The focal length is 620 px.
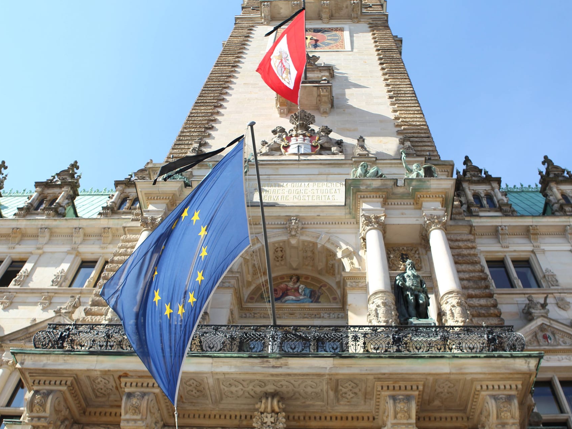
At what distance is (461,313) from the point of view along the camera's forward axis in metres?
14.8

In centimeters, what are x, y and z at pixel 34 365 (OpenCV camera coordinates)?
(-507, 303, 1261)

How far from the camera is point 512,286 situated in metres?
19.7

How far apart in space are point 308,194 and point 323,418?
374 inches

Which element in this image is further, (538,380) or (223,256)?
(538,380)

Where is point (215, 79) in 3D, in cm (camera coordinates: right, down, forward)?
(-359, -687, 3183)

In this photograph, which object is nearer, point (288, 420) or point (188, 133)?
point (288, 420)

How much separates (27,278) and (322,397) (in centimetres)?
1247

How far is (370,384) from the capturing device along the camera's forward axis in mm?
12562

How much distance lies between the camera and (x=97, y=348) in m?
13.2

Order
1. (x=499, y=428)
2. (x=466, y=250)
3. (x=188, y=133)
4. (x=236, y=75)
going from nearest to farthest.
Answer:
(x=499, y=428) → (x=466, y=250) → (x=188, y=133) → (x=236, y=75)

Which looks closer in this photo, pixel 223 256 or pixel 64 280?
pixel 223 256

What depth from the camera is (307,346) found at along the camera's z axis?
1292cm

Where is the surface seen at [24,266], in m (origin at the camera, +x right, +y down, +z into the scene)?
(-8.97, 1.78, 21.51)

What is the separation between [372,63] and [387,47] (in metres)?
2.32

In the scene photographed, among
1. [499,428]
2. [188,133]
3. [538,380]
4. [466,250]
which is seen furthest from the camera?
[188,133]

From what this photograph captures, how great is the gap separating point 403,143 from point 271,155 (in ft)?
17.7

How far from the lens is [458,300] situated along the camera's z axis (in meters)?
15.1

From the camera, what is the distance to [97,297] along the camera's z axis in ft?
58.4

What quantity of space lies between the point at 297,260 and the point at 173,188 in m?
4.71

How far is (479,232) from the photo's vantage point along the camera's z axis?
2159 cm

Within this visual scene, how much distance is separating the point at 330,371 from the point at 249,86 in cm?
2129

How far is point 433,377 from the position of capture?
12.3 metres
